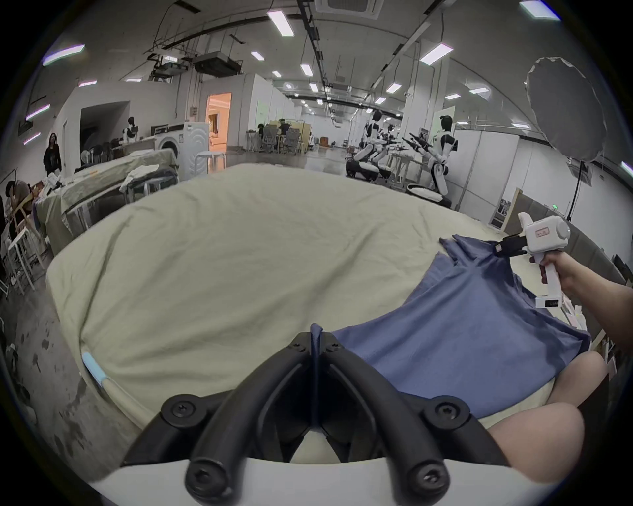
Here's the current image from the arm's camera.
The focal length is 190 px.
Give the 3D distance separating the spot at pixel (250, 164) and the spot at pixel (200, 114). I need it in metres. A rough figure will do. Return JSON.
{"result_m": 7.76}
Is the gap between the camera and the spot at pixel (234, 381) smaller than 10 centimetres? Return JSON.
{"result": false}
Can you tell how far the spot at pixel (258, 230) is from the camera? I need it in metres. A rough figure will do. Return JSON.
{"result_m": 0.35}
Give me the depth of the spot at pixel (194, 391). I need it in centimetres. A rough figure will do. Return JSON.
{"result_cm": 10}
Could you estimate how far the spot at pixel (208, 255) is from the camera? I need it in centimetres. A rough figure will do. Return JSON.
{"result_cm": 26}
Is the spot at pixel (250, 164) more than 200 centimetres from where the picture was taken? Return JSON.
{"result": false}
